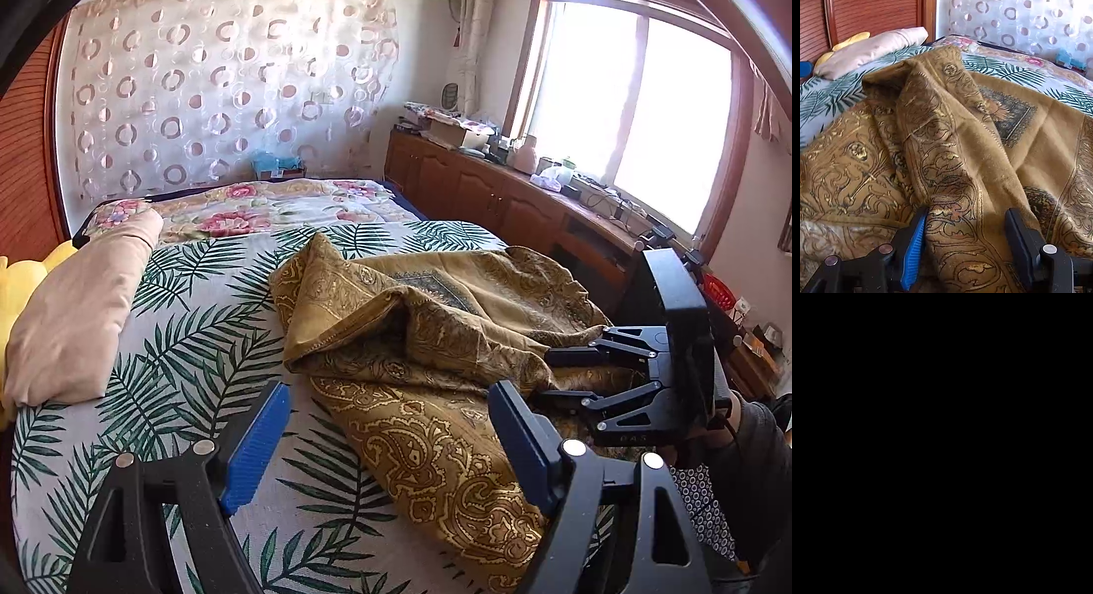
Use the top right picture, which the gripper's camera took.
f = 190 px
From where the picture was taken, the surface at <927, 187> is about 0.12 meters away.
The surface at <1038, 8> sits 1.35 meters from the camera.
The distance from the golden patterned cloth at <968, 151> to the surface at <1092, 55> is 2.07 meters.
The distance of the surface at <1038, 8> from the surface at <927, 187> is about 2.06 meters.
